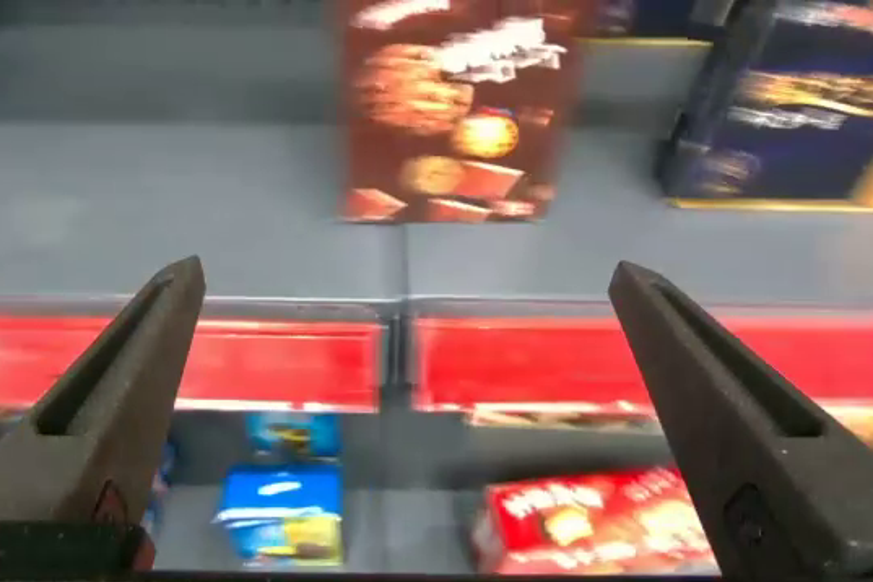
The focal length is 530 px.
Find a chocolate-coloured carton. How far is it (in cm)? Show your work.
Position in the image: (460, 65)
Endpoints: (343, 111), (568, 111)
Apparent size = 568 - 343 = 225 px
Real size ~ 9.2 cm
Depth = focal length * real size / apparent size = 530 * 9.2 / 225 = 21.7 cm
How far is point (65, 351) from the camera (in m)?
0.23
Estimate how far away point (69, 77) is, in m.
0.35
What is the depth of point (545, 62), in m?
0.20
